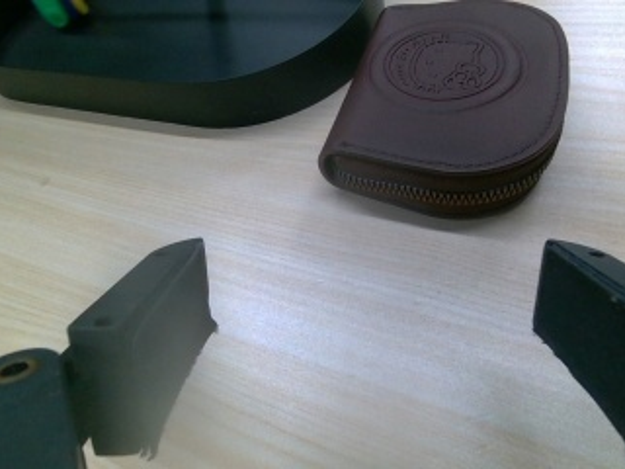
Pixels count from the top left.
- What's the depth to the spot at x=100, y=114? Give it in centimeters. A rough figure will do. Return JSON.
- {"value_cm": 25}
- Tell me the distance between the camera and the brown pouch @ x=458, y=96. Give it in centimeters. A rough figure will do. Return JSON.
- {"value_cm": 16}
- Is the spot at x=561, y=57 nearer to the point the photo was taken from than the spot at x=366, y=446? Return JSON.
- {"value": false}
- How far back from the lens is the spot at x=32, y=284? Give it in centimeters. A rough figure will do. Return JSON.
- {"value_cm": 19}
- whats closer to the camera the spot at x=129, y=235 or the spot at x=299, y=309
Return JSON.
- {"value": "spot at x=299, y=309"}
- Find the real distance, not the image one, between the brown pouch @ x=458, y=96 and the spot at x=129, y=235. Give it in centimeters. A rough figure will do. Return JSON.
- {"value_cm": 15}
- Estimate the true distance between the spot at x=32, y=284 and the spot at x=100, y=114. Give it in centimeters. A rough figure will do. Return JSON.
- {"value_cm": 11}
